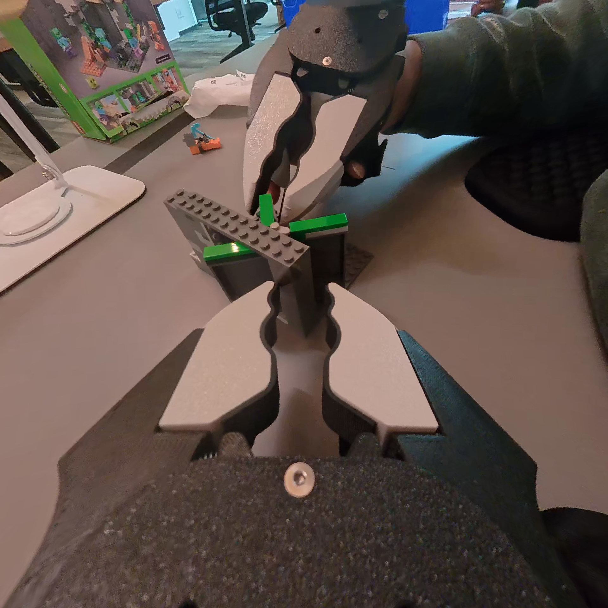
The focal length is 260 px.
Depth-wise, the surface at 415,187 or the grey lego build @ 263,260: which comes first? The grey lego build @ 263,260.
